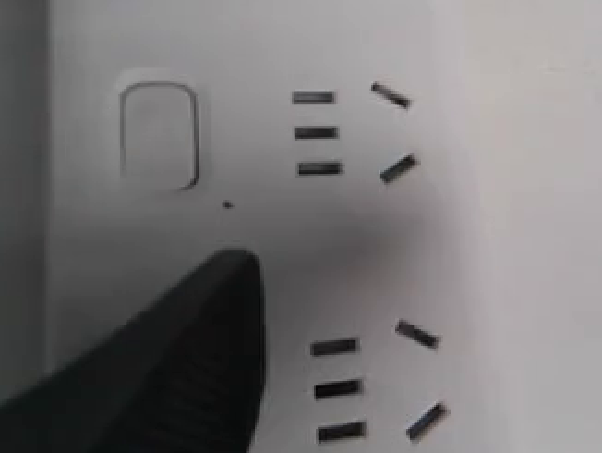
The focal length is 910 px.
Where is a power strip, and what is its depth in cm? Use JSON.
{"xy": [248, 91], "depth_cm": 15.5}
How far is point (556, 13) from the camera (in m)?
0.22
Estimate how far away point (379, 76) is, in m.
0.17
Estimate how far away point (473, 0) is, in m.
0.21
